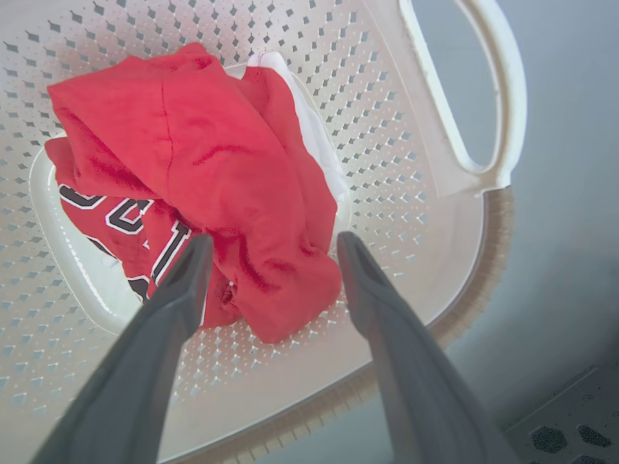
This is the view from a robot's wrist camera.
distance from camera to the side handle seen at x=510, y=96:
15 cm.
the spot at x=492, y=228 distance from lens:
17 cm.
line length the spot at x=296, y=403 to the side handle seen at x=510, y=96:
17 cm.
